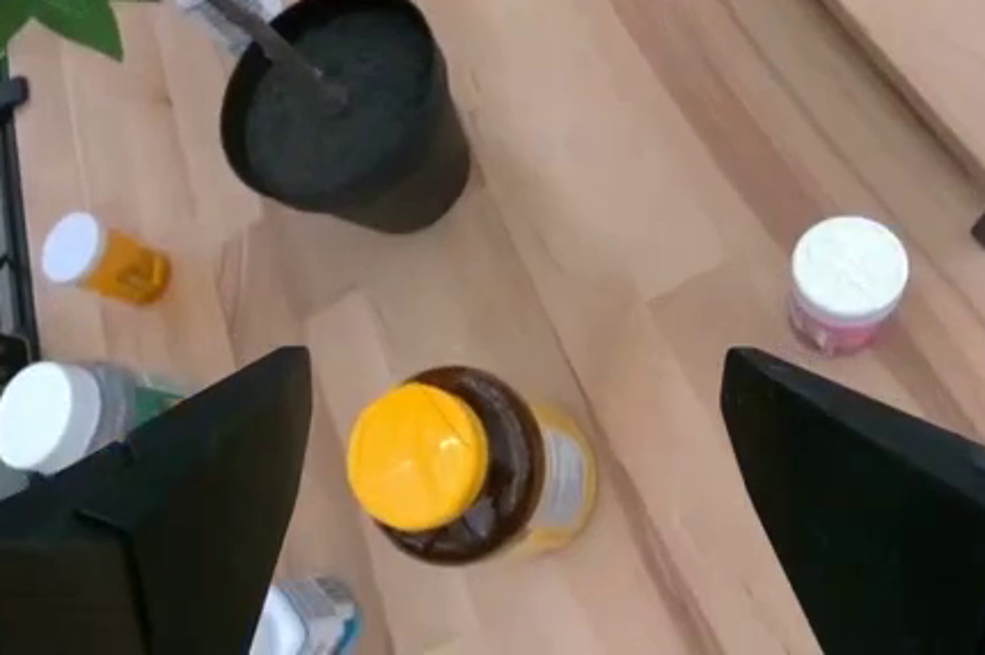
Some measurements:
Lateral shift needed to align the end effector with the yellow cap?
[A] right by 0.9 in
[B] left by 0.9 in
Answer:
B
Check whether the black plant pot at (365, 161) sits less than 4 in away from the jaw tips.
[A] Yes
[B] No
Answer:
B
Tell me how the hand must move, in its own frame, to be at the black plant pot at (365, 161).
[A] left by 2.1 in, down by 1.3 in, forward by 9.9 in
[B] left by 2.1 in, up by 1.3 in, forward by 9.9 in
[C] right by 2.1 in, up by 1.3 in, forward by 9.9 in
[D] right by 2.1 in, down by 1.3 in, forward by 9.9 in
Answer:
A
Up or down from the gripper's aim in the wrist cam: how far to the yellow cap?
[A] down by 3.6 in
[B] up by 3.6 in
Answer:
A
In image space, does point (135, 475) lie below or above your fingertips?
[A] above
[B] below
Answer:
B
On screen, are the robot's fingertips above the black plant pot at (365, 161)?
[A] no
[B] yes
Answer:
A
